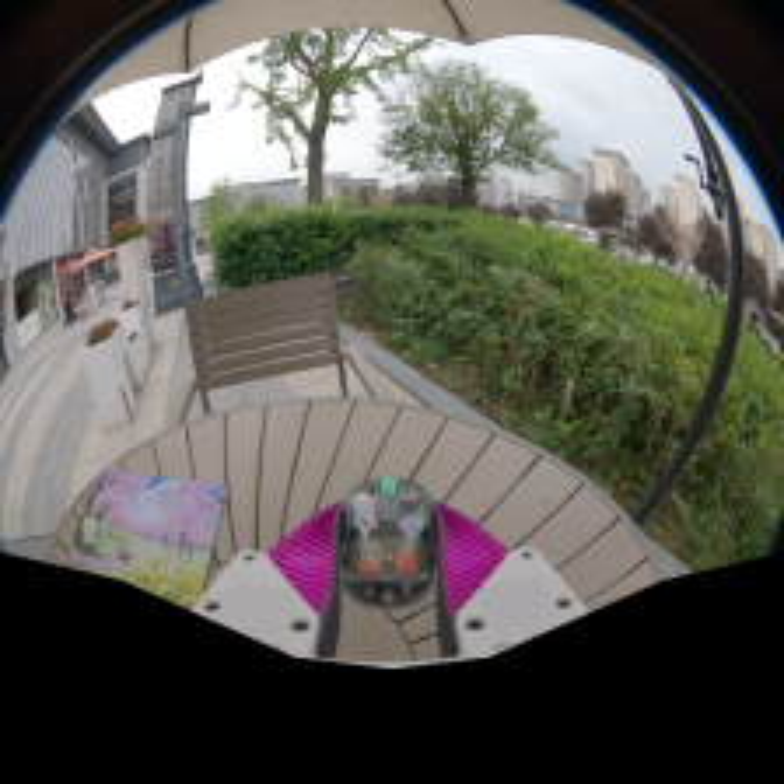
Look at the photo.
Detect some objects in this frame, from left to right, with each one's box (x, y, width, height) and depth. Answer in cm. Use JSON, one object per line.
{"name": "white planter", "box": [119, 304, 31, 84], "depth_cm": 214.4}
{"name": "brown slatted chair", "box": [168, 273, 228, 154], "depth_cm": 92.3}
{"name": "green tree", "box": [203, 178, 31, 53], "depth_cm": 379.5}
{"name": "green hedge", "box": [210, 206, 248, 84], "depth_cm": 272.3}

